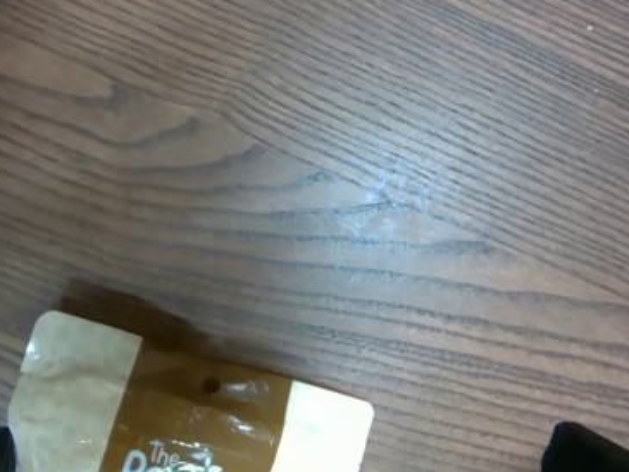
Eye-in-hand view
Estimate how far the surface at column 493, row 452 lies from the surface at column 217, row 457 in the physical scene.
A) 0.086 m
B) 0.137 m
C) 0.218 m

B)

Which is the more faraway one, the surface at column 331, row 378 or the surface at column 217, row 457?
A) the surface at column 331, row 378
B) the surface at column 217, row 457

A)

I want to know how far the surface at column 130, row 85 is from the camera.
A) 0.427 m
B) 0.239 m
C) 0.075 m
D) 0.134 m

B)

